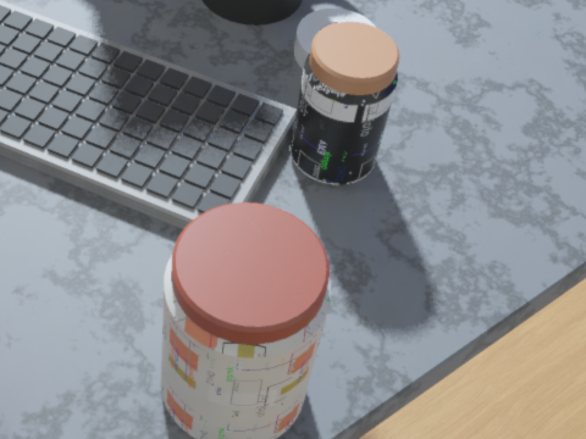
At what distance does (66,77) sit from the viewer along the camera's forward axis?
71.5 cm

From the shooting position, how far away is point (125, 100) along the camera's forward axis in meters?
0.71

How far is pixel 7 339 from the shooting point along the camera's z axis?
23.52 inches

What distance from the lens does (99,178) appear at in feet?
2.18

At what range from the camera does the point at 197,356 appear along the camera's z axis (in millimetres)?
499

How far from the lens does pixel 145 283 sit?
635 millimetres

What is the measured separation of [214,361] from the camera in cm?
49.4
